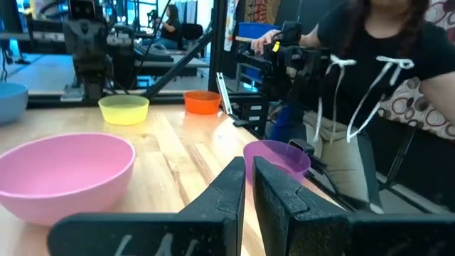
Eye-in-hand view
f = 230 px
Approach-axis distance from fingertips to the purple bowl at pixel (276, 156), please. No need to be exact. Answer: 31 cm
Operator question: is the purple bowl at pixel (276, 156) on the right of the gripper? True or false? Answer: true
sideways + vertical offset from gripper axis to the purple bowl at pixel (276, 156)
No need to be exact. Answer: 8 cm to the right, 15 cm down
